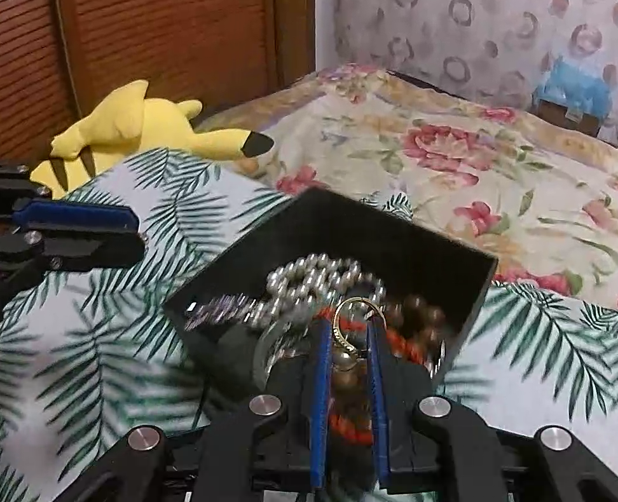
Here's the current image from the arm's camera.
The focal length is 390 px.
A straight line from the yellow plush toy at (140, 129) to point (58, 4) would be 0.433 meters long.
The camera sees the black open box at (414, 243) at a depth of 0.222 meters.
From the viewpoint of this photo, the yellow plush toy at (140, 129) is 0.652 meters away.
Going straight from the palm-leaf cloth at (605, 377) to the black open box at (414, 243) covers 0.154 meters.
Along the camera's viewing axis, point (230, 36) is 1.087 meters out.
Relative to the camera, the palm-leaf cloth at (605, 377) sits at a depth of 0.185 meters.
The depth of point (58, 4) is 0.628 meters.
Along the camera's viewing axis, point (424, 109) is 1.169 meters out.
